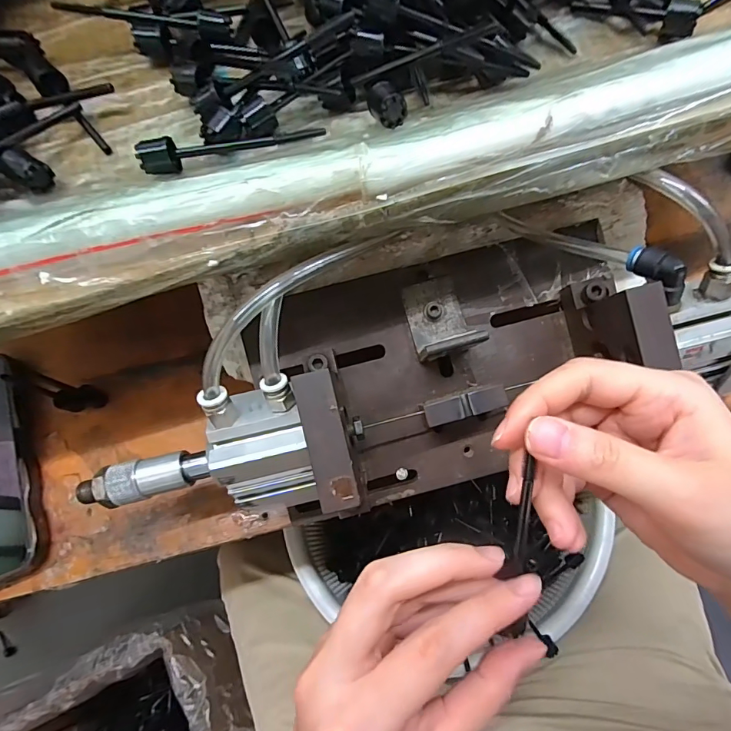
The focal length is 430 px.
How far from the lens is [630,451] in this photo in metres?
0.144

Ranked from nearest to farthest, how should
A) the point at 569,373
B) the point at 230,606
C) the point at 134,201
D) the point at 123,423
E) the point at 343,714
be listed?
1. the point at 343,714
2. the point at 569,373
3. the point at 134,201
4. the point at 123,423
5. the point at 230,606

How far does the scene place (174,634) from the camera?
1.684ft

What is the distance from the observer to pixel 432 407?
250 millimetres

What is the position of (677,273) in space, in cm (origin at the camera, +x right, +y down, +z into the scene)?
(15.9, -4.6, 21.3)

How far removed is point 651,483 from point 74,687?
2.177ft

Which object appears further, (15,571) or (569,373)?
(15,571)

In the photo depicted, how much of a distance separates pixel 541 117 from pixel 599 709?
1.419ft

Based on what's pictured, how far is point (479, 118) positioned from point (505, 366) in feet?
0.465

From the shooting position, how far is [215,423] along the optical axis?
226mm

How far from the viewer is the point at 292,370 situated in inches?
10.44

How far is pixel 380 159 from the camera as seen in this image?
0.202 meters

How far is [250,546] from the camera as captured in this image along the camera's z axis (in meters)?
0.472

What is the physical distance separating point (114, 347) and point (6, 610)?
3.237 feet

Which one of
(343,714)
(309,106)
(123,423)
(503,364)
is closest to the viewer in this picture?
(343,714)

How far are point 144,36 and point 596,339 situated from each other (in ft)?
0.969

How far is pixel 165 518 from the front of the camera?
306 mm

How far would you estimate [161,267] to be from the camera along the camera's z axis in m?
0.213

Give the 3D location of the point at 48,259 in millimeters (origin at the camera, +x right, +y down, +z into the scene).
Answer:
(-141, -46, 210)

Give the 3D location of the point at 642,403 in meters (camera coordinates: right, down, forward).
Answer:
(0.107, 0.015, 0.158)

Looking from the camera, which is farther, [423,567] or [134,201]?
[134,201]

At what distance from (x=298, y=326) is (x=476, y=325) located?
0.120 m

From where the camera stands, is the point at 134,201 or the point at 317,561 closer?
the point at 134,201
